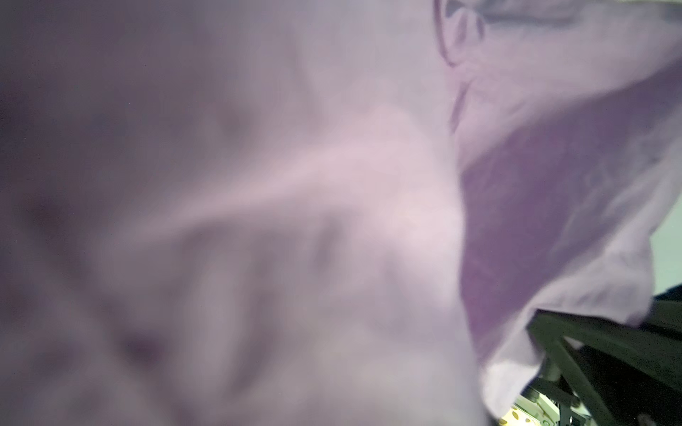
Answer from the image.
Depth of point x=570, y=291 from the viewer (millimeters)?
94mm
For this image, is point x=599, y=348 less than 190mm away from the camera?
Yes
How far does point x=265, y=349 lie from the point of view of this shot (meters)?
0.066m
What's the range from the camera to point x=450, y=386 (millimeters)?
66mm
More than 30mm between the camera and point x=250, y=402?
Yes
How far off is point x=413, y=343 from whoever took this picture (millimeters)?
75mm
